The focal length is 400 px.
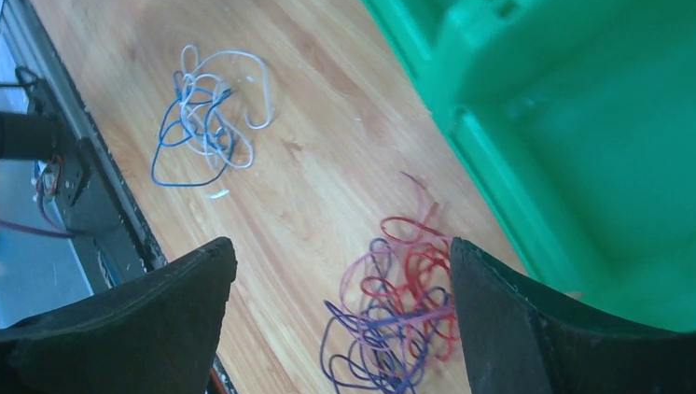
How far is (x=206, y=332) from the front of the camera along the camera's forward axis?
12.3 centimetres

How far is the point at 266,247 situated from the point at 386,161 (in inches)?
5.20

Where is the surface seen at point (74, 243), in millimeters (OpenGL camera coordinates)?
(-367, -62, -536)

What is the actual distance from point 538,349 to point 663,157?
152 mm

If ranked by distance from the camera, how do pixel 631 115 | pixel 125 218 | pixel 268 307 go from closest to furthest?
pixel 631 115
pixel 268 307
pixel 125 218

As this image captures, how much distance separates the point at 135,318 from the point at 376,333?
203mm

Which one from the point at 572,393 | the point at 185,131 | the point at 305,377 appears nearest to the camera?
the point at 572,393

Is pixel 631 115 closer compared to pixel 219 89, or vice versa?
pixel 631 115

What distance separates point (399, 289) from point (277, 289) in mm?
113

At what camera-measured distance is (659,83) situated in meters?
0.17

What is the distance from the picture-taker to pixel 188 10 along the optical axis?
37.9 centimetres

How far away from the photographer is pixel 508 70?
0.562ft

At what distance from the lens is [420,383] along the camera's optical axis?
9.90 inches

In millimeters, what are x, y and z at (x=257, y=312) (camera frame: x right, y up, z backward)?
(-77, -98, -339)

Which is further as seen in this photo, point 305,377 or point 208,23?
point 208,23

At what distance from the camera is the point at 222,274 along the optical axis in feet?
0.45

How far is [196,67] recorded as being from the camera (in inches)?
14.74

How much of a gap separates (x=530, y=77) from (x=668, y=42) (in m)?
0.06

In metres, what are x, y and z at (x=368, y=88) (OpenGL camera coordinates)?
(0.013, 0.072, -0.266)

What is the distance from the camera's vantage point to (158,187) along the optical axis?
16.60 inches

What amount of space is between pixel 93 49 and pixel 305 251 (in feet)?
1.34

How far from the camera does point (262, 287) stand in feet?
1.09
